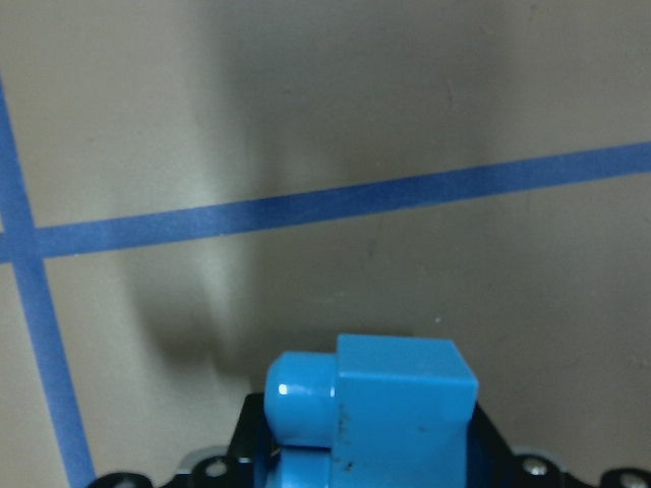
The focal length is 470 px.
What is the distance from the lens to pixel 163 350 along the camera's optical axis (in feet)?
0.521

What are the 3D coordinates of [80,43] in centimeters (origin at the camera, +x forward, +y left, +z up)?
(14.2, 7.5, 6.1)

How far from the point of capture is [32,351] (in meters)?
0.157

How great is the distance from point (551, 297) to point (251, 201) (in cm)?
10.7

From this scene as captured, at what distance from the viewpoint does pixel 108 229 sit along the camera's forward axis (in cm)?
15.1

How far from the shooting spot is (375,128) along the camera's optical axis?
0.150 m

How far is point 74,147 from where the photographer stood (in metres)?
0.147

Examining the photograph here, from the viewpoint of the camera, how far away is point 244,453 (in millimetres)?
115

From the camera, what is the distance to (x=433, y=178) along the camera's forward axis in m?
0.154

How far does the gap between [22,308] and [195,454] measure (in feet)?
0.248

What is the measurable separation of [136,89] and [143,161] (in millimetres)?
22

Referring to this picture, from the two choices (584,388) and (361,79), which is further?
(584,388)

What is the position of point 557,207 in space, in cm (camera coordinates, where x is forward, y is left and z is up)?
(15.8, -7.7, 1.3)

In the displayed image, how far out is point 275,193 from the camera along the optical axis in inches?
6.00

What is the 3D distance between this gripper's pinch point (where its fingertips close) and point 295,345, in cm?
3.3

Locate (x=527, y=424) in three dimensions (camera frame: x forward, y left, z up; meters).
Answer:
(0.170, -0.072, -0.065)

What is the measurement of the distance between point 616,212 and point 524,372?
6.3 cm

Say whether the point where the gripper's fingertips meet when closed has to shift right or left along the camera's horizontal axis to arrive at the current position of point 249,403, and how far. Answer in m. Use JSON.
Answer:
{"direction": "left", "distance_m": 0.037}

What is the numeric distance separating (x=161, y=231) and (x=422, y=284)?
0.088 meters

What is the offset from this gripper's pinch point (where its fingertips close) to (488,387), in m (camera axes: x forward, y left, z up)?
(0.007, -0.044, 0.007)

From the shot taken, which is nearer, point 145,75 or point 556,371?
point 145,75

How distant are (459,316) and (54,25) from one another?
15.7cm

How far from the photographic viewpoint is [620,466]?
17.5cm
